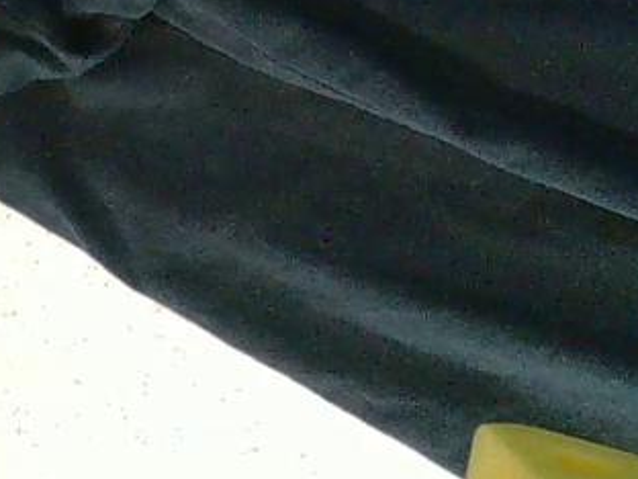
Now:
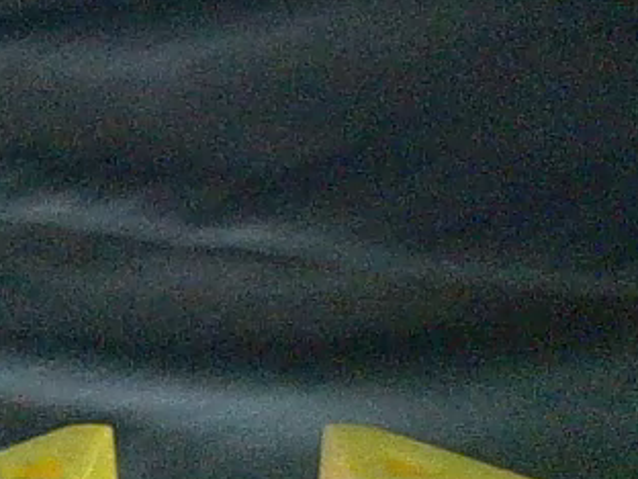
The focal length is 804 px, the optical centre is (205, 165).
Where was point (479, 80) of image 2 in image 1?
out of view
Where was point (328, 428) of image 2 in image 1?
on the gripper
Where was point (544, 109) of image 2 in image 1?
out of view
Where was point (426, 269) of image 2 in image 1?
out of view
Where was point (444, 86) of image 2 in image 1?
out of view
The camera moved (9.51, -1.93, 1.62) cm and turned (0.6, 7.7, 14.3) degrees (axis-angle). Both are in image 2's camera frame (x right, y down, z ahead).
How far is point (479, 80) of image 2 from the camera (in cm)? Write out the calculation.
In image 1: out of view, so can't triangulate
Depth ≈ 17.5 cm
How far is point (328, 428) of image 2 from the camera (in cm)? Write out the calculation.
In image 1: it moves with the camera, so can't triangulate
Depth ≈ 8.8 cm
